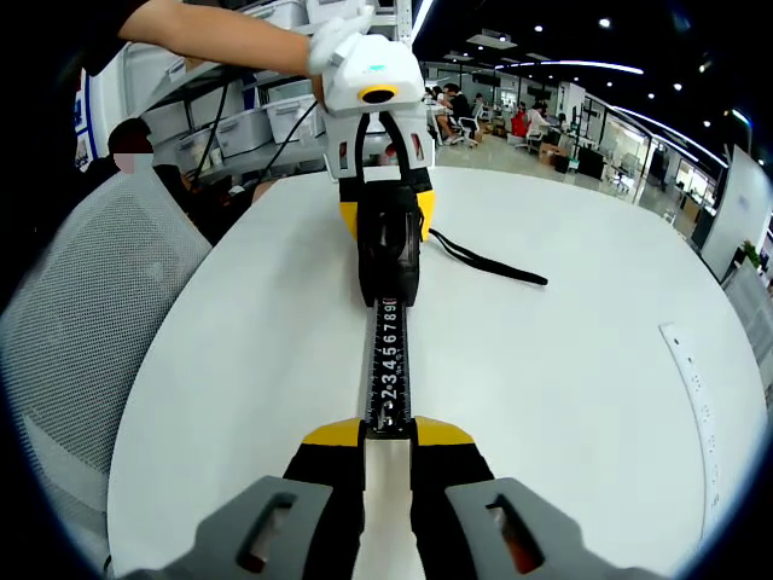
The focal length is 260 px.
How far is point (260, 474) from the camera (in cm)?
11.4
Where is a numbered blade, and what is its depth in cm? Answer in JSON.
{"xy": [388, 413], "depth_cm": 11.8}
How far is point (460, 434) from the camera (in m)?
0.083
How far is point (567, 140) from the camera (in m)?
3.118
